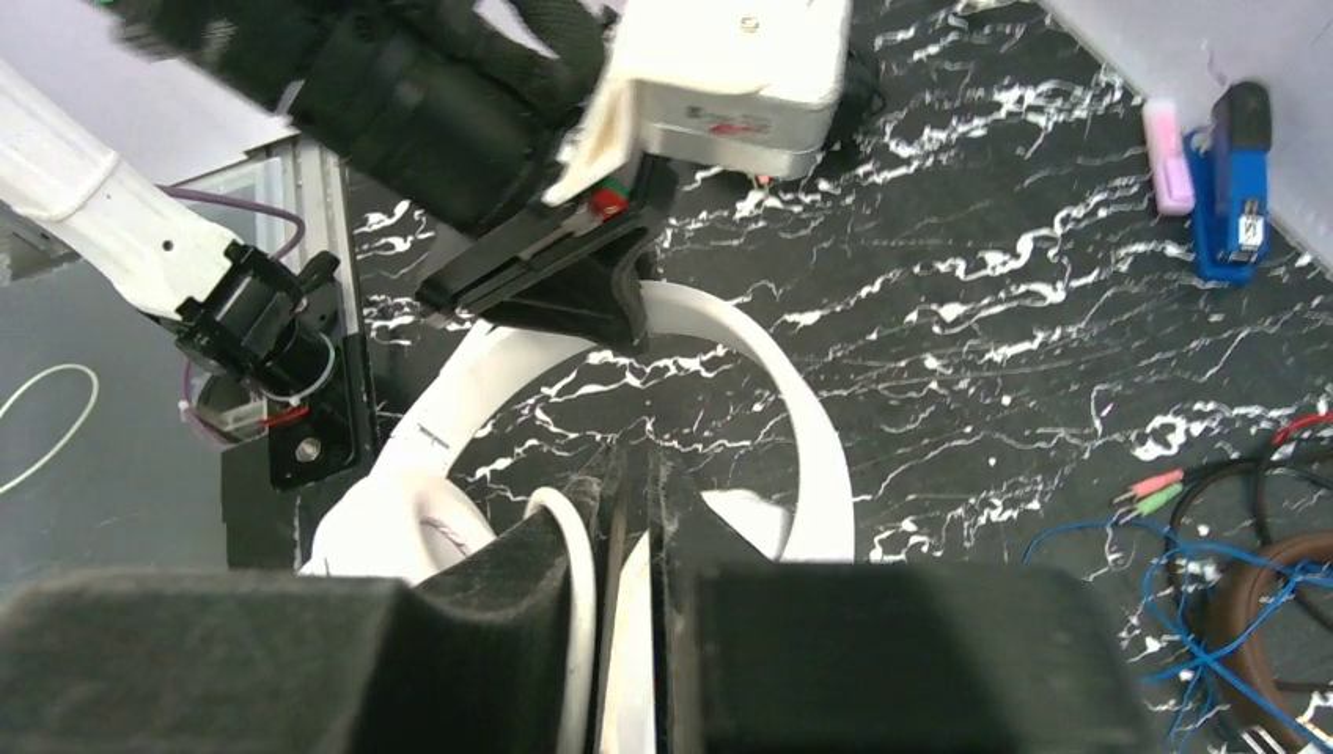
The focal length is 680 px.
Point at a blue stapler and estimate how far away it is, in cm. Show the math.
Position in the image: (1228, 157)
Edges: (1228, 88), (1228, 283)
Span in the image = 283 - 88 = 195 px
Real span ≈ 15.0 cm
Distance from the camera = focal length · real span / span in the image = 680 · 15.0 / 195 = 52.3 cm
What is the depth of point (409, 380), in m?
0.56
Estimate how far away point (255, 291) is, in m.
0.46
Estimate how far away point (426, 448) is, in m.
0.30
